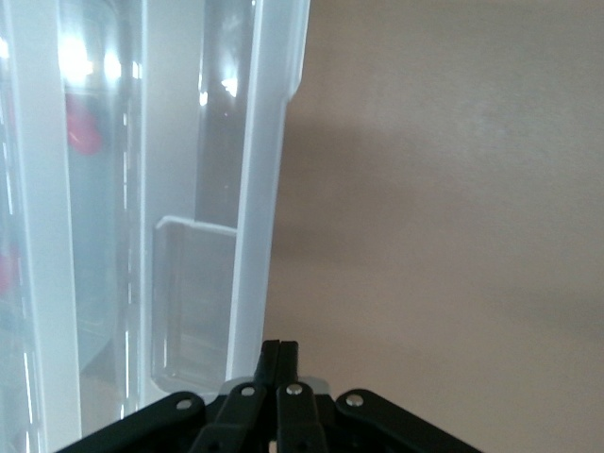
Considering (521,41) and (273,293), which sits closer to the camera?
(521,41)

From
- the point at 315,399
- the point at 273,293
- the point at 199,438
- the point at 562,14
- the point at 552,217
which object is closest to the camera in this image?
the point at 199,438

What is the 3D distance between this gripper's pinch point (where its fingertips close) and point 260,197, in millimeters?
79

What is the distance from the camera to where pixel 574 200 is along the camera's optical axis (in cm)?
27.9

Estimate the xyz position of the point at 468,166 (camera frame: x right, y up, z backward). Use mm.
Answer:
(130, 49, -289)

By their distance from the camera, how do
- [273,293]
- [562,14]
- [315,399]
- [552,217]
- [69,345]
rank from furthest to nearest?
[273,293]
[552,217]
[562,14]
[69,345]
[315,399]

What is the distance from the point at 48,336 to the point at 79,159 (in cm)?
12.8

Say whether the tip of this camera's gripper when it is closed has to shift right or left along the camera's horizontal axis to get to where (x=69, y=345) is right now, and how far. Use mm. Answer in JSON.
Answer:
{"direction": "left", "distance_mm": 138}

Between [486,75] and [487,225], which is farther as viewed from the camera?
[487,225]

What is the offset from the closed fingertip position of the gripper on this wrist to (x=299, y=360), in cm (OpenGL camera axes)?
(0.6, -7.1, -19.7)

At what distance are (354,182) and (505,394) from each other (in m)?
0.236

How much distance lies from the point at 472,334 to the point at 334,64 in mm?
258

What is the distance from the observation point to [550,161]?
0.276 m

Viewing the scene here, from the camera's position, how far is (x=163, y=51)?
27.3cm

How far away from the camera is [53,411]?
8.87 inches

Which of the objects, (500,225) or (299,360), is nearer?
(500,225)

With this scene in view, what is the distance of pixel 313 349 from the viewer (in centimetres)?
35.5

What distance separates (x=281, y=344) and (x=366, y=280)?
7.29 inches

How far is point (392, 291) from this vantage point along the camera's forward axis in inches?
12.81

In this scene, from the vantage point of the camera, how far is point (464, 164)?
0.948ft

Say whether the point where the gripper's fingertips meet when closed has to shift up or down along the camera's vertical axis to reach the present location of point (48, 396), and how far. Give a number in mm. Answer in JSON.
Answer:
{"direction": "down", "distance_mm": 44}

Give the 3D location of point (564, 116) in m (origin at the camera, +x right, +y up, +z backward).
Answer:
(0.192, 0.082, -0.267)

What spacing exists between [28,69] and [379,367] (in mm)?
342

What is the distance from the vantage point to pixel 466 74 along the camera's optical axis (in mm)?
273

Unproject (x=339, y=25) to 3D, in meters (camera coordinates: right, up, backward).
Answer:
(0.027, 0.158, -0.283)

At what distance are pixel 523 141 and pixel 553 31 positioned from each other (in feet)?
0.250

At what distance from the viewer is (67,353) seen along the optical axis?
0.228 meters
